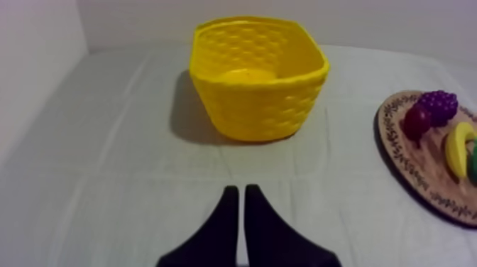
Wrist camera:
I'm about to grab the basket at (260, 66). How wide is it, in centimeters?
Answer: Approximately 17.3 centimeters
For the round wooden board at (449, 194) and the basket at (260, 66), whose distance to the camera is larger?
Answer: The basket
